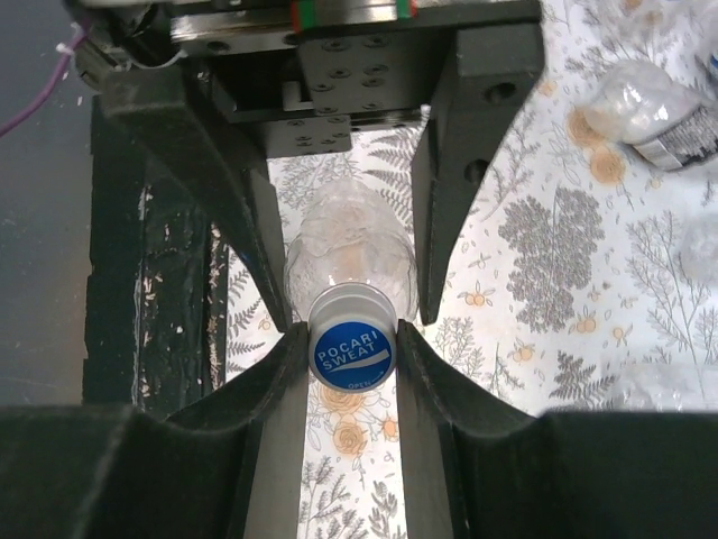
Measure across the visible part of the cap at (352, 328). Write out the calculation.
Actual size ~ 3.6 cm
Edge pixels: (352, 283), (352, 392)
Apparent size = 392 - 283 = 109 px
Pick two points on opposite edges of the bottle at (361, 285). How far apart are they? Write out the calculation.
Actual size ~ 5.3 cm
Edge pixels: (288, 288), (415, 283)
Apparent size = sqrt((415 - 288)**2 + (288 - 283)**2) = 127 px
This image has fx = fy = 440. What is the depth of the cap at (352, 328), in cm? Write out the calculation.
Distance = focal length * actual size / apparent size = 440 * 3.6 / 109 = 14.5 cm
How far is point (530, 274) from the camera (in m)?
0.388
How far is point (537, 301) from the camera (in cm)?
38.4
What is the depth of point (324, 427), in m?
0.391
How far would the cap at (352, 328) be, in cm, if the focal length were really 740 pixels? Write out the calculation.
Distance = focal length * actual size / apparent size = 740 * 3.6 / 109 = 24.4 cm
